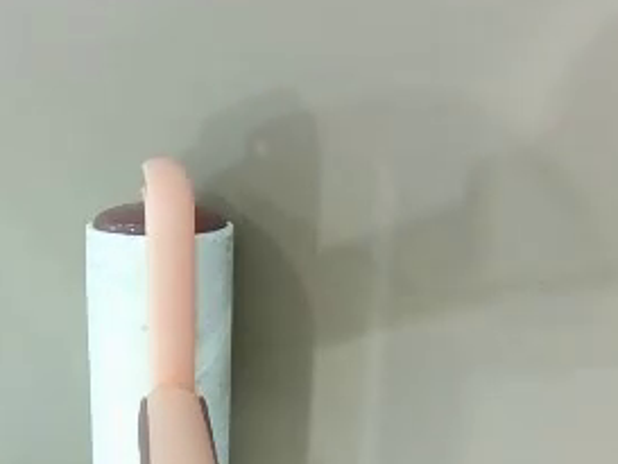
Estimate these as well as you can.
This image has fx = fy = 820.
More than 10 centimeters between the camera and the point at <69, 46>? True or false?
True
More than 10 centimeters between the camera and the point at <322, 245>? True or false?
True
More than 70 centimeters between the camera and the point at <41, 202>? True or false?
False
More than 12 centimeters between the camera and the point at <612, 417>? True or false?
True
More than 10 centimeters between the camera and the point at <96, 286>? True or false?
True
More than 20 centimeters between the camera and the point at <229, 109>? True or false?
True
